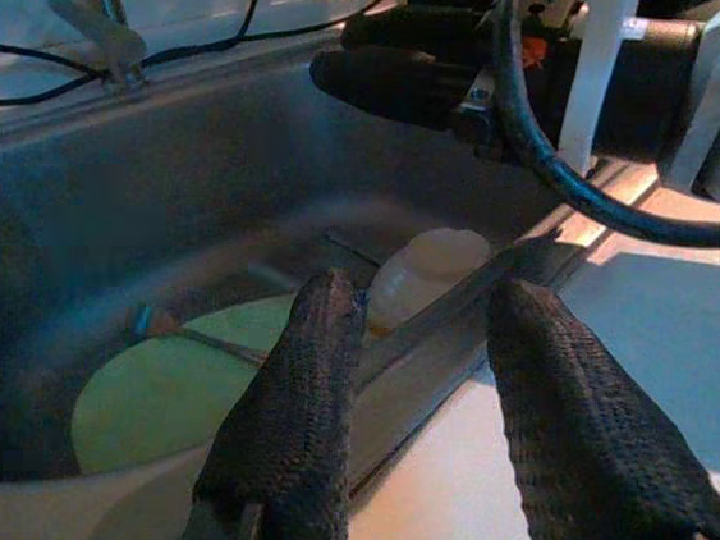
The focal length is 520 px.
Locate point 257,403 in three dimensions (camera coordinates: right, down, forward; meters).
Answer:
(-0.013, 0.017, 0.067)

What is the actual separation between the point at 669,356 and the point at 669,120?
0.08 m

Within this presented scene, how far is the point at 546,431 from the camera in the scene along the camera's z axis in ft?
0.23

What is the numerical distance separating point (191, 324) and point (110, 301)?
7.3 centimetres

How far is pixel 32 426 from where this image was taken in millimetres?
350

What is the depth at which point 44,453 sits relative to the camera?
1.099ft

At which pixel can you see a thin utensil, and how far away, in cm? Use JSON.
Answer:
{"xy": [200, 334], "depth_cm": 42.0}

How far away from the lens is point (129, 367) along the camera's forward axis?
0.40 meters

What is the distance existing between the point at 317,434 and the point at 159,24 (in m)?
0.56

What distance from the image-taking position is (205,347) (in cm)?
40.9

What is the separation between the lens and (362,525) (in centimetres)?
12.9

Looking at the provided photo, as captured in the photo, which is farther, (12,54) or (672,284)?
(12,54)

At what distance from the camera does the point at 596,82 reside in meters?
0.16

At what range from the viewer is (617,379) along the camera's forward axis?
0.223 ft

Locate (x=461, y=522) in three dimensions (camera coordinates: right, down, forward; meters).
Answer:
(0.025, 0.063, 0.128)

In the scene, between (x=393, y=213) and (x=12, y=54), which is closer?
(x=12, y=54)

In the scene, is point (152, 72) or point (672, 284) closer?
point (672, 284)

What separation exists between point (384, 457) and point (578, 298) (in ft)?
0.33
